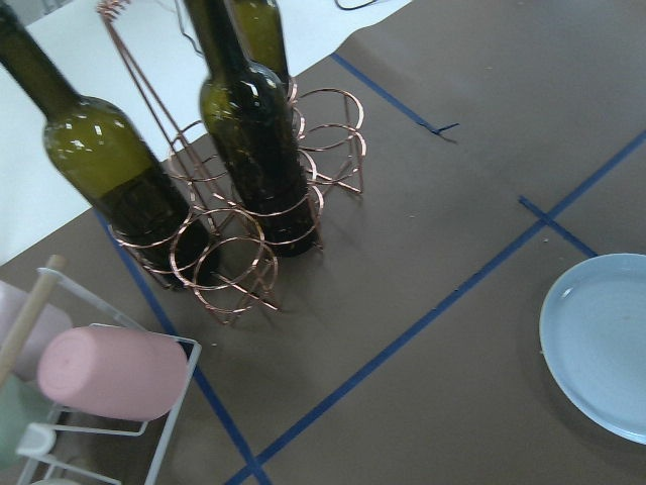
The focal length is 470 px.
The actual distance between the point at (115, 190) and the point at (289, 276) is close to 21cm.
When the point at (565, 360) and the point at (408, 231) are compared by distance to the camera, the closer is the point at (565, 360).
The depth at the point at (256, 23) is 44cm.
Seen from the camera, the point at (585, 110) lies at a depth of 59cm.
The 3D distance between the point at (565, 360) and the point at (256, 23) comes to 44cm.
distance from the point at (439, 196) to the point at (585, 110) is roughly 23cm
The camera sees the point at (439, 196) at a depth of 56cm.
From the look of it, the point at (115, 190) is 40cm from the camera.
